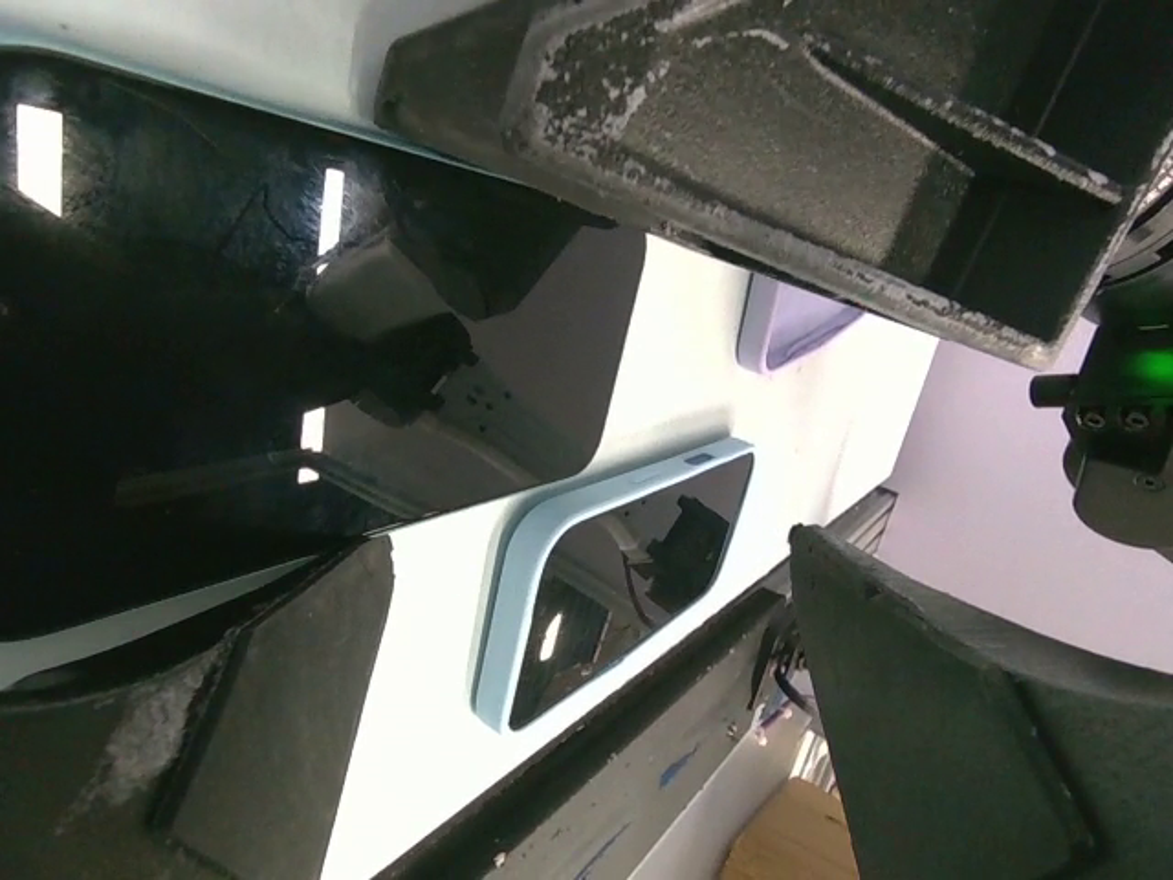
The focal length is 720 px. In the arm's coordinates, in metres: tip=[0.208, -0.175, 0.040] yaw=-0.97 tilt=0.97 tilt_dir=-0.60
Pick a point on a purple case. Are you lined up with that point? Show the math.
Purple case: pixel (767, 347)
Going straight down, the gripper lands at: (467, 476)
Offset right in the picture ≈ 0.149 m
Offset up in the picture ≈ -0.022 m, ignoring height (the point only appears above the landing spot because of the viewpoint)
Picture right, in the arm's axes = (cos(yaw), sin(yaw)) = (cos(-0.97), sin(-0.97)) = (0.565, -0.825)
Picture up, in the arm's axes = (-sin(yaw), cos(yaw)) = (0.825, 0.565)
Move = offset right × picture right + offset up × picture up = 0.149 × (0.565, -0.825) + (-0.022) × (0.825, 0.565) = (0.066, -0.135) m
Goal = tip + move = (0.208, -0.175) + (0.066, -0.135) = (0.274, -0.310) m
Distance to move = √(0.066² + (-0.135)²) = 0.150 m
Lined up (within 0.02 m)? 0.150 ≥ 0.02, so no
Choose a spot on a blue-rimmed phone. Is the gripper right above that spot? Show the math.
Blue-rimmed phone: pixel (609, 576)
Going straight down, the gripper lands at: (467, 476)
Offset right in the picture ≈ 0.045 m
Offset up in the picture ≈ -0.061 m
Picture right, in the arm's axes = (cos(yaw), sin(yaw)) = (cos(-0.97), sin(-0.97)) = (0.565, -0.825)
Picture up, in the arm's axes = (-sin(yaw), cos(yaw)) = (0.825, 0.565)
Move = offset right × picture right + offset up × picture up = 0.045 × (0.565, -0.825) + (-0.061) × (0.825, 0.565) = (-0.025, -0.072) m
Goal = tip + move = (0.208, -0.175) + (-0.025, -0.072) = (0.183, -0.247) m
Distance to move = √((-0.025)² + (-0.072)²) = 0.076 m
Lined up (within 0.02 m)? 0.076 ≥ 0.02, so no
